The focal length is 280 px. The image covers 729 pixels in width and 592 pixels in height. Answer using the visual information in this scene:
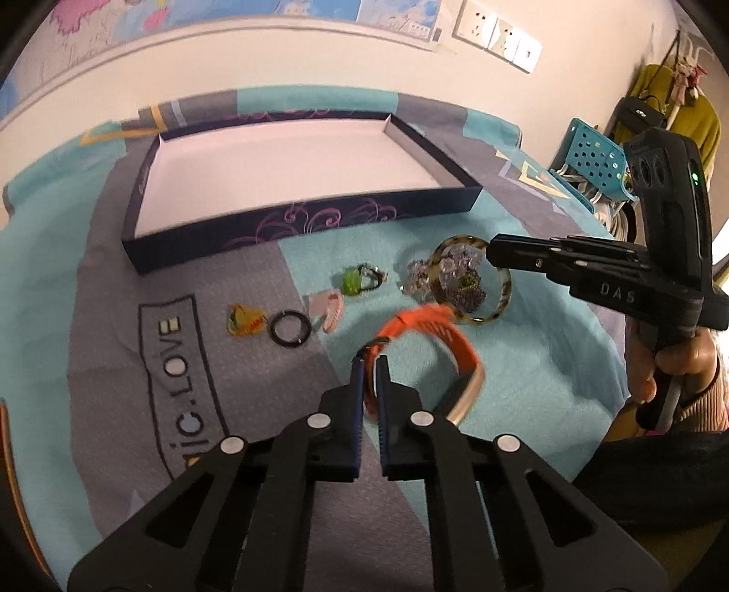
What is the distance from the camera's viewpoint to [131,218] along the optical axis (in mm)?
135

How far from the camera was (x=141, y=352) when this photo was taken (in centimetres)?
11.5

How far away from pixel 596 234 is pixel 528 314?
30.6cm

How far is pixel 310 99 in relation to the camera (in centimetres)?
32.3

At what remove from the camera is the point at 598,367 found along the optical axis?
0.179m

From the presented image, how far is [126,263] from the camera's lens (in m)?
0.142

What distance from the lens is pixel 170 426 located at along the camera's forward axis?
0.100 metres

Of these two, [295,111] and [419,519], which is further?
[295,111]

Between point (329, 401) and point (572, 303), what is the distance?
0.821 feet

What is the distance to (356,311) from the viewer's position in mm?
166

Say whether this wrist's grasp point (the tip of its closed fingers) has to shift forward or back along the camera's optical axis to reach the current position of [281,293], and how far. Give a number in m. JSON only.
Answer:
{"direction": "forward", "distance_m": 0.031}

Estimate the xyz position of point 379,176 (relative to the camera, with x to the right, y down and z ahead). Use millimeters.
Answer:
(12, -116, 261)

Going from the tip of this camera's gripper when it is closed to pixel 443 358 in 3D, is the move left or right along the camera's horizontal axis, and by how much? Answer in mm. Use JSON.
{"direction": "right", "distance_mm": 45}

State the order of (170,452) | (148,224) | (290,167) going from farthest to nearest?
1. (290,167)
2. (148,224)
3. (170,452)

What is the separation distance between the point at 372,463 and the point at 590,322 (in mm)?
243

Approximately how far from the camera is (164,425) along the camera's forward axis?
99 millimetres

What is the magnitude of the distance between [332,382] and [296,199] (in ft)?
0.490

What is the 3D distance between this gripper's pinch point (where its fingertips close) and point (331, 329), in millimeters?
34

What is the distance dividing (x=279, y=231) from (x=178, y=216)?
8.9cm

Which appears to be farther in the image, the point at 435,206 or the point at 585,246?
the point at 435,206

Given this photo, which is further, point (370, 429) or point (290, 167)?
point (290, 167)

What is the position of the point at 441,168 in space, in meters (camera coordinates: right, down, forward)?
(0.081, -0.138, 0.279)

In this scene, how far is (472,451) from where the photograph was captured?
0.228 feet

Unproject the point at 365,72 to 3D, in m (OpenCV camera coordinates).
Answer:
(-0.003, -0.343, 0.334)

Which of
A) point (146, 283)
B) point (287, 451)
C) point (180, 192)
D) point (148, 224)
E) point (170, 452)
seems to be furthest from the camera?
point (180, 192)

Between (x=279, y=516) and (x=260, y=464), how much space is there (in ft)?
0.078

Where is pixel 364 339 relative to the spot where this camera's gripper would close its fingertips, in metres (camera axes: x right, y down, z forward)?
(-0.001, -0.009, 0.026)
